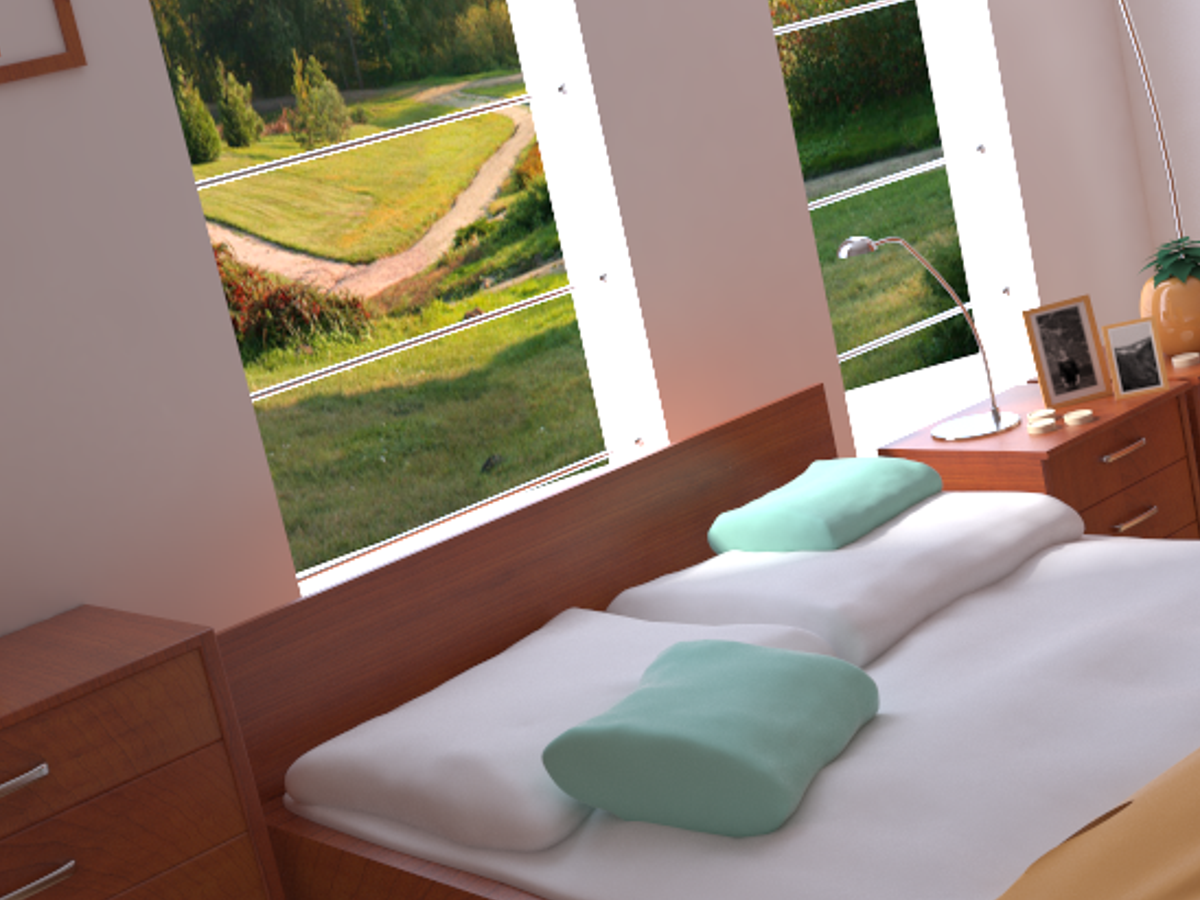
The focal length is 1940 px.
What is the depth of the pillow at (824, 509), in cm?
336.4
